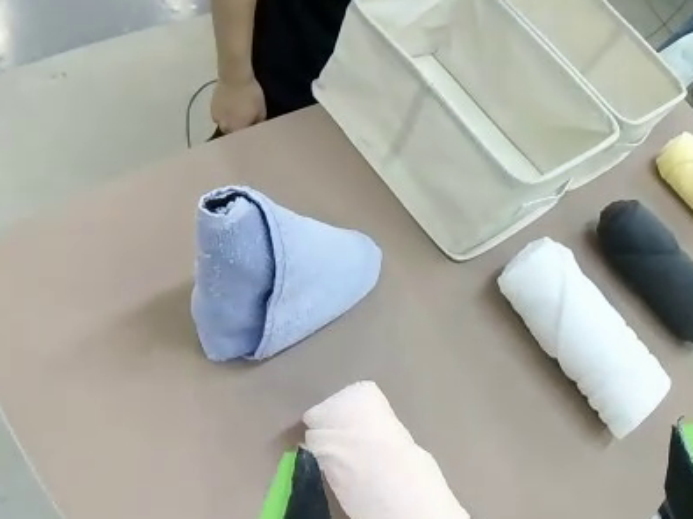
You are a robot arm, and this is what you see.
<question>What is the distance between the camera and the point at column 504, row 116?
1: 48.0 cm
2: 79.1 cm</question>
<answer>2</answer>
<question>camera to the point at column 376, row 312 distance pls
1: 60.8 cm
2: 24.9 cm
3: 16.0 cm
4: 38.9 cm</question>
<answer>1</answer>
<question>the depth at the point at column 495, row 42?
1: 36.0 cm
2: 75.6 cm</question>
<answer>2</answer>
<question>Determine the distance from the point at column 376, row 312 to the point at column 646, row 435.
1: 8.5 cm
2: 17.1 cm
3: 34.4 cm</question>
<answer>3</answer>
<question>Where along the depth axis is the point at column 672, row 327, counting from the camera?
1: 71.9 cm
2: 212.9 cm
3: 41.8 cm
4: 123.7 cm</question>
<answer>1</answer>
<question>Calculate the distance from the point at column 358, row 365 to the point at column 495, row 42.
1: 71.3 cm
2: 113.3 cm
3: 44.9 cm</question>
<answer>3</answer>
